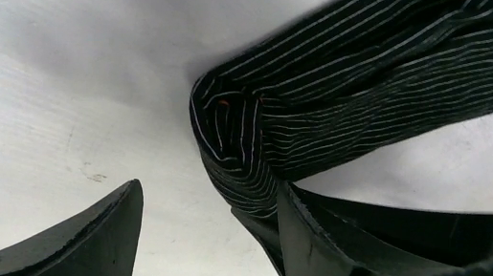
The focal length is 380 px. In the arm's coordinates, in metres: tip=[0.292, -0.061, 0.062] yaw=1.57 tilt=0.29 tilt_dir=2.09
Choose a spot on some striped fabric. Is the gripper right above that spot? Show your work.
Striped fabric: pixel (424, 50)
Spot straight below the gripper: (197, 140)
Offset right in the picture ≈ 0.114 m
Offset up in the picture ≈ 0.025 m
Picture right, in the arm's axes = (cos(yaw), sin(yaw)) = (cos(1.57), sin(1.57)) = (0.001, 1.000)
Picture up, in the arm's axes = (-sin(yaw), cos(yaw)) = (-1.000, 0.001)
Move = offset right * picture right + offset up * picture up = 0.114 * (0.001, 1.000) + 0.025 * (-1.000, 0.001) = (-0.025, 0.114) m
New position = tip + move = (0.292, -0.061) + (-0.025, 0.114) = (0.267, 0.053) m
Distance to move = sqrt((-0.025)^2 + 0.114^2) = 0.117 m
Lined up (within 0.02 m)? 0.117 >= 0.02, so no
